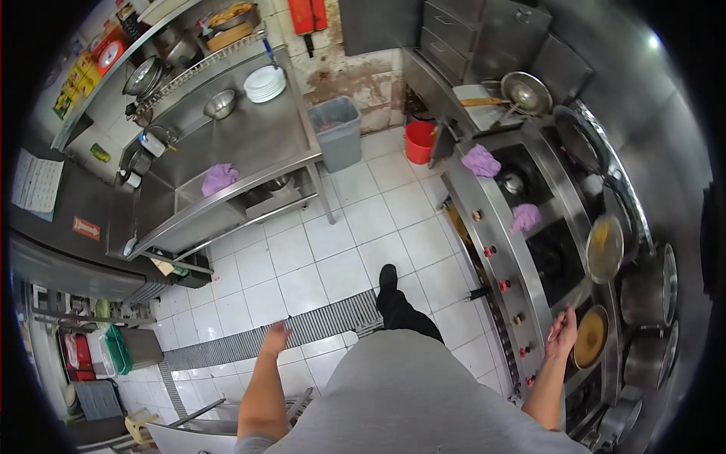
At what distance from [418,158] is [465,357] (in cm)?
157.2

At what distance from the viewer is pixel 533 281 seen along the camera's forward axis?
2.376ft

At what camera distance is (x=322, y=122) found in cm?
139.4

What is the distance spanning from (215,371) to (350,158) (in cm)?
213.7

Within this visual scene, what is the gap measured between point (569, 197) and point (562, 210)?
76 millimetres

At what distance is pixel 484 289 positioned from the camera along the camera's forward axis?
4.188 feet

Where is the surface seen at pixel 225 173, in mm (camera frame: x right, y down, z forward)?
(-574, -273, 795)

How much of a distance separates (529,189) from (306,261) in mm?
1432

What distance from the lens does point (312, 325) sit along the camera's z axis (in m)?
1.532

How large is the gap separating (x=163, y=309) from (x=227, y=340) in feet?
2.919

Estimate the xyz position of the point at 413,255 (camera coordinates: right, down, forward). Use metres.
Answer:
(0.336, 0.102, 1.602)

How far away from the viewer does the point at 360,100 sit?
1.430 m

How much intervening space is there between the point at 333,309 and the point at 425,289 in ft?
2.112

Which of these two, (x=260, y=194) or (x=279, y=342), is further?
(x=260, y=194)

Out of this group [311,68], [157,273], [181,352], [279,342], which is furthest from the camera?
[181,352]

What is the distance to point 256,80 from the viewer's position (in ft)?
2.687

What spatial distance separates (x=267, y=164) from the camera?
2.693 feet

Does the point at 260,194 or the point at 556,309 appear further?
the point at 260,194

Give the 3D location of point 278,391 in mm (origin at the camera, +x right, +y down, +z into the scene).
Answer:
(-212, 367, 449)

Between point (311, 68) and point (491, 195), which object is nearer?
point (491, 195)

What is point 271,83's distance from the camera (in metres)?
0.831

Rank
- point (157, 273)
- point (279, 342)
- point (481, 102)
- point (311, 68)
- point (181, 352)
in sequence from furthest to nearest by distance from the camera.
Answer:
point (181, 352)
point (157, 273)
point (311, 68)
point (481, 102)
point (279, 342)

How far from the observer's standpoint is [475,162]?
814mm
